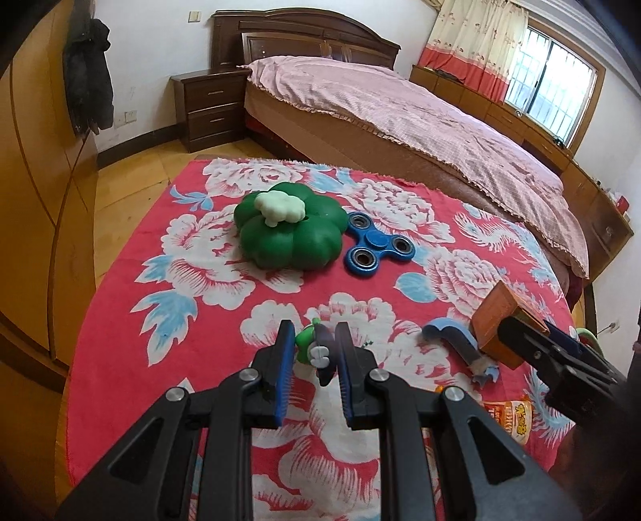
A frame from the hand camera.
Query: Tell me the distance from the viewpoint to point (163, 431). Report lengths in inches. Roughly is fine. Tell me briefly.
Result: About 2 inches.
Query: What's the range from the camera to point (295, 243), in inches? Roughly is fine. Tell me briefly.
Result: 7 inches, roughly.
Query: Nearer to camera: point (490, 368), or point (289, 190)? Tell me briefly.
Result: I'd say point (490, 368).
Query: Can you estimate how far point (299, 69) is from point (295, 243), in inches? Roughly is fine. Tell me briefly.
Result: Close to 60 inches.
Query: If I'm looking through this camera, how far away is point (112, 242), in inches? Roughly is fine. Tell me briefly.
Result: That's 32 inches.
